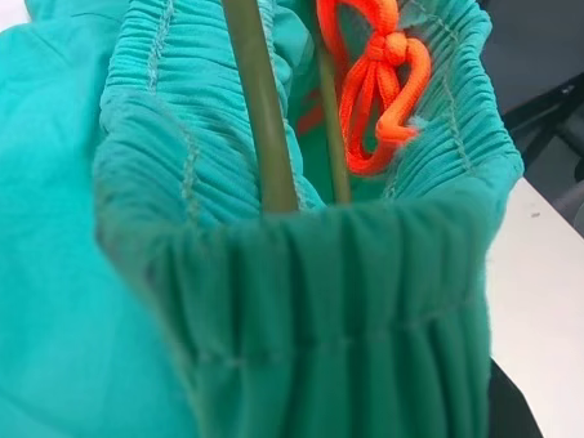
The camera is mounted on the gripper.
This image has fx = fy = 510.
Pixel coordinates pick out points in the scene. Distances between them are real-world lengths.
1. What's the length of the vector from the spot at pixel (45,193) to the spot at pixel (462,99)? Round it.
15 cm
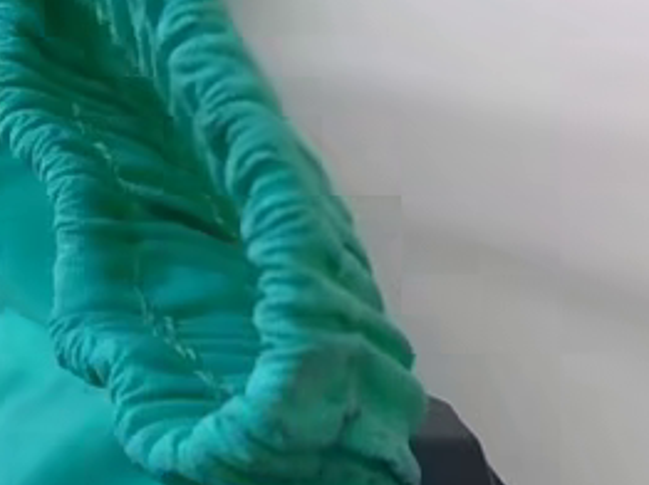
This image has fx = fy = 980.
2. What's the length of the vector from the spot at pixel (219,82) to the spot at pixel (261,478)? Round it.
3 cm
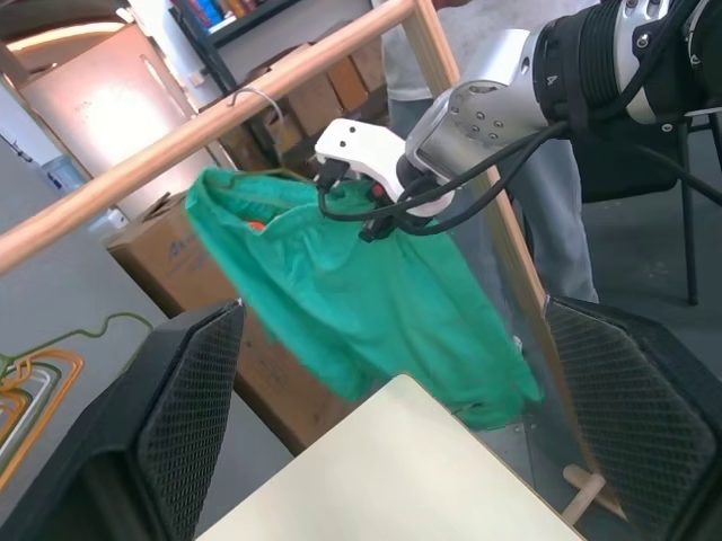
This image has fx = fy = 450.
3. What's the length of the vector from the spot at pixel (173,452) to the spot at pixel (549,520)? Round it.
35 cm
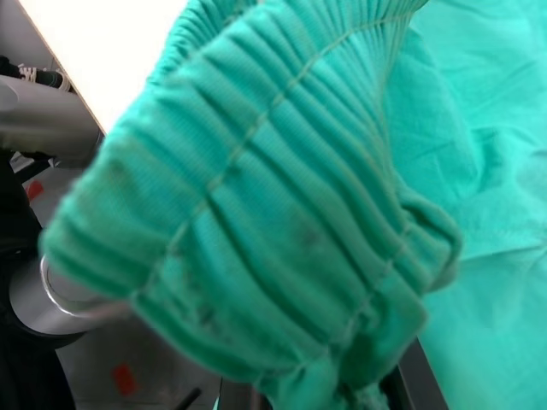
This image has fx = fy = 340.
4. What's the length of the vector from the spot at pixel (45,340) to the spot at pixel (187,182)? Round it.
38 cm
